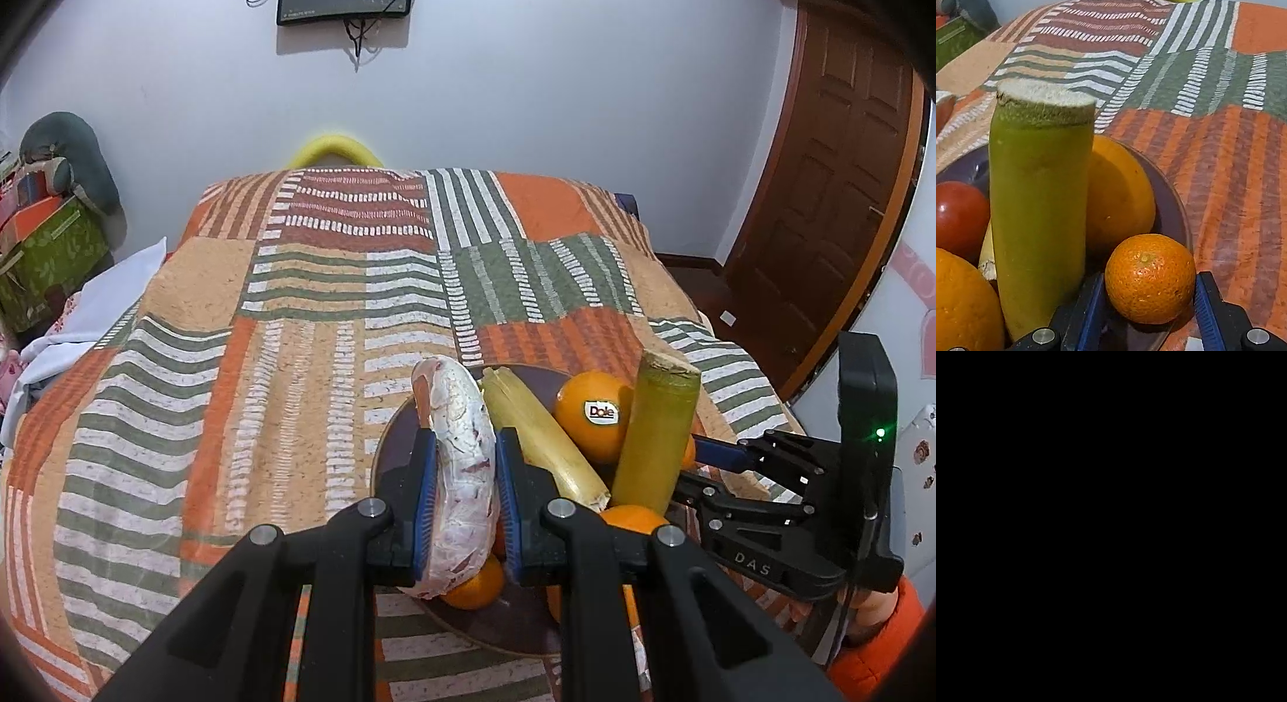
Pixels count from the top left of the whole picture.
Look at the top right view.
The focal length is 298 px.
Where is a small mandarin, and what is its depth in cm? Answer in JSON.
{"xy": [1150, 278], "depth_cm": 10.4}
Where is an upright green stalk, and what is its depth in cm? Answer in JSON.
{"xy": [1041, 203], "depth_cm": 8.5}
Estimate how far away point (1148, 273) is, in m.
0.105
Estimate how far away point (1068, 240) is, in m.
0.095
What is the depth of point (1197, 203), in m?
0.174
